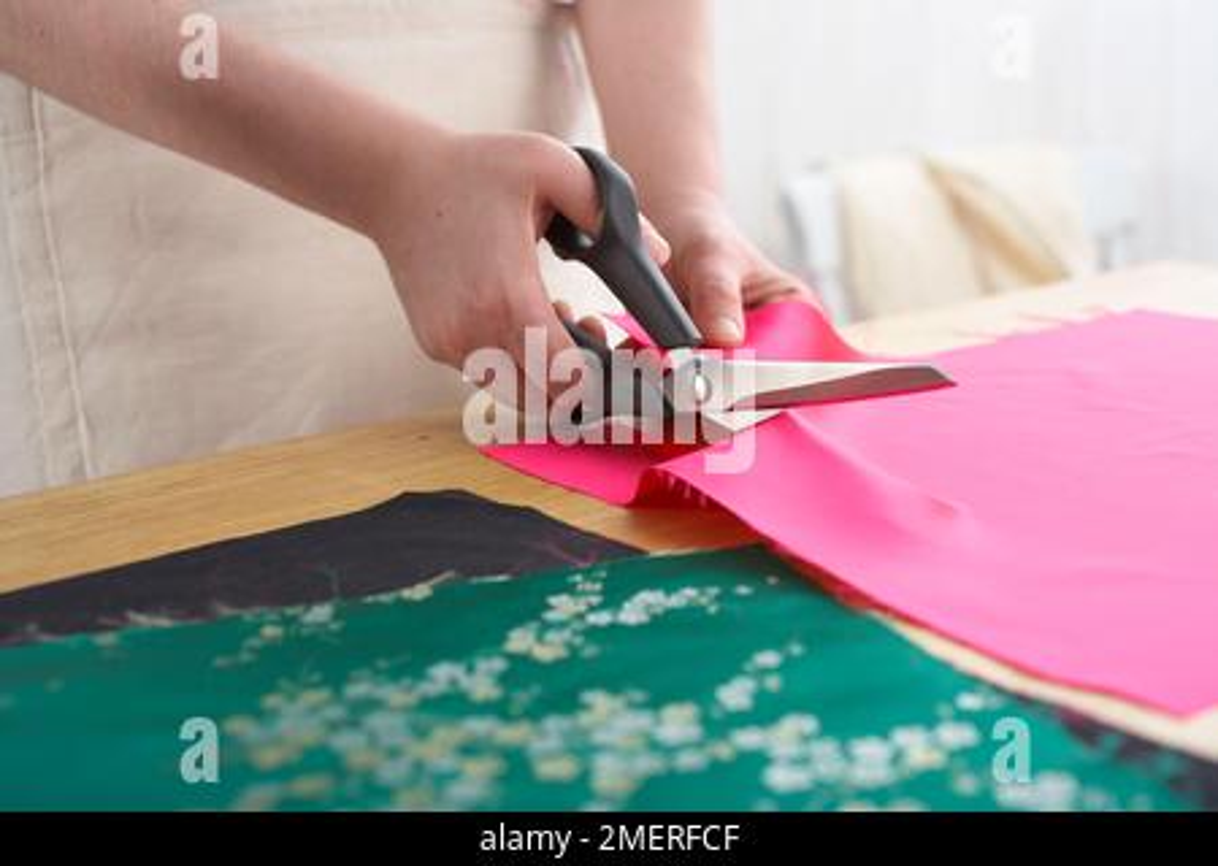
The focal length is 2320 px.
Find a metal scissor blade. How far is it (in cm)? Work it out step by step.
Location: (807, 382)
Edges: (699, 385), (948, 380)
Size in pixels = √((948 - 699)² + (385 - 380)²) = 249 px
Actual size ≈ 10.2 cm
Depth = focal length × actual size / size in pixels = 2320 × 10.2 / 249 = 95.0 cm
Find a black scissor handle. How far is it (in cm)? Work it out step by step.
Location: (623, 258)
Edges: (577, 147), (675, 347)
Size in pixels = √((675 - 577)² + (347 - 147)²) = 223 px
Actual size ≈ 9.1 cm
Depth = focal length × actual size / size in pixels = 2320 × 9.1 / 223 = 94.7 cm
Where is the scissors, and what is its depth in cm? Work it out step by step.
Location: (683, 336)
Edges: (548, 234), (948, 385)
Size in pixels = √((948 - 548)² + (385 - 234)²) = 428 px
Actual size ≈ 17.5 cm
Depth = focal length × actual size / size in pixels = 2320 × 17.5 / 428 = 94.9 cm
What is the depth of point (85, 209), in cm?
108.0
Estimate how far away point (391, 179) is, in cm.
94.9
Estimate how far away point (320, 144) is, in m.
0.949
